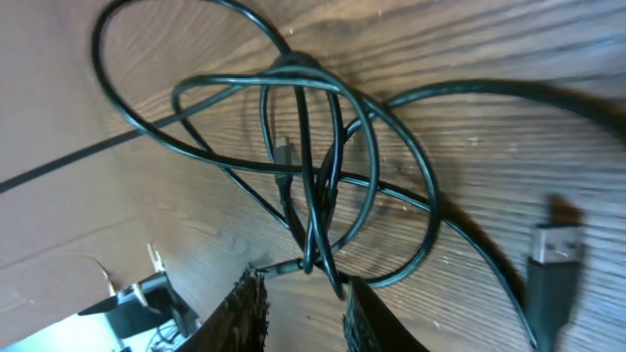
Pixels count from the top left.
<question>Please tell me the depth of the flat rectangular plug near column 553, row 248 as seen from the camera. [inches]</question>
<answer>It's 4.2 inches away.</answer>
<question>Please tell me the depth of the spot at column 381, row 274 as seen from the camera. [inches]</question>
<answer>It's 7.0 inches away.</answer>
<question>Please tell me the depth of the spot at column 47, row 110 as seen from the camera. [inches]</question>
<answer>It's 24.7 inches away.</answer>
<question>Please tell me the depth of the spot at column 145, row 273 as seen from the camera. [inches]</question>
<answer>It's 29.6 inches away.</answer>
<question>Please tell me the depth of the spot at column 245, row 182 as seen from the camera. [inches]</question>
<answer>It's 10.2 inches away.</answer>
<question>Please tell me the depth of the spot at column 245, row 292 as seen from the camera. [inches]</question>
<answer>It's 3.1 inches away.</answer>
